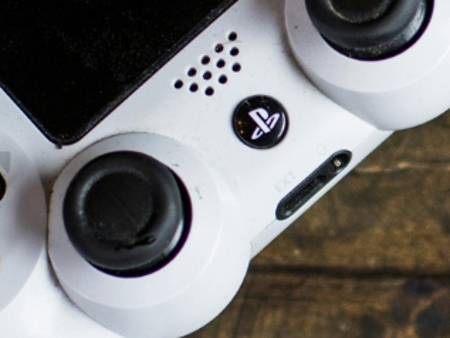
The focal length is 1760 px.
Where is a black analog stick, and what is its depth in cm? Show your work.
Pixel: (127, 213)
Opposite edges: (68, 189), (185, 239)
Size in pixels = sqrt((185 - 68)^2 + (239 - 189)^2) = 127 px
Actual size ≈ 1.9 cm
Depth = focal length * actual size / size in pixels = 1760 * 1.9 / 127 = 26.3 cm
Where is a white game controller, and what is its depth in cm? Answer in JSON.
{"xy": [247, 125], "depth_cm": 27.5}
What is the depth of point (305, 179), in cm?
28.0
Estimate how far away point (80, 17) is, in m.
0.28
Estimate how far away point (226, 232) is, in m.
0.27
